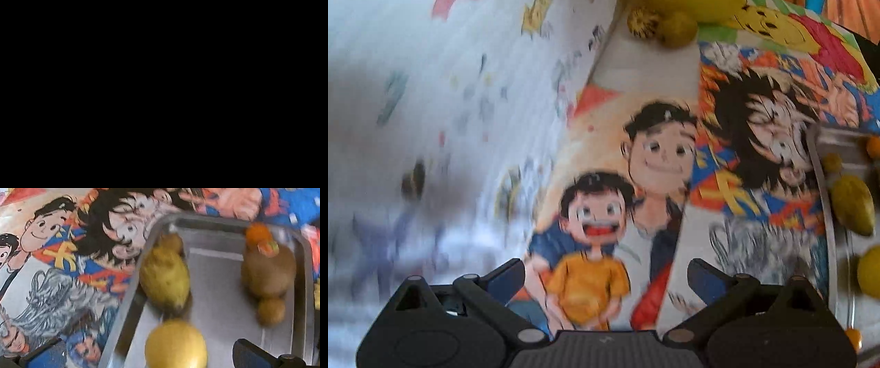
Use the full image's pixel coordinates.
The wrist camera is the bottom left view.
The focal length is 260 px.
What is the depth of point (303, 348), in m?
0.21
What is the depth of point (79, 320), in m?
0.28
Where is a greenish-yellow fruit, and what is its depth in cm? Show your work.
Position in the image: (165, 278)
Endpoints: (155, 305), (176, 253)
Size in pixels = sqrt((176 - 155)^2 + (305 - 253)^2) = 56 px
Physical size ≈ 5.5 cm
Distance = focal length * physical size / size in pixels = 260 * 5.5 / 56 = 25.5 cm
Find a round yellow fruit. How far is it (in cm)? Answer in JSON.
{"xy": [176, 354], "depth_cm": 20.1}
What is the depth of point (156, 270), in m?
0.24
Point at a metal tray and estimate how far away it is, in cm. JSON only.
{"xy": [303, 262], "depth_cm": 25.9}
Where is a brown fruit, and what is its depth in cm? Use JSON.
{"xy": [266, 270], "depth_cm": 23.1}
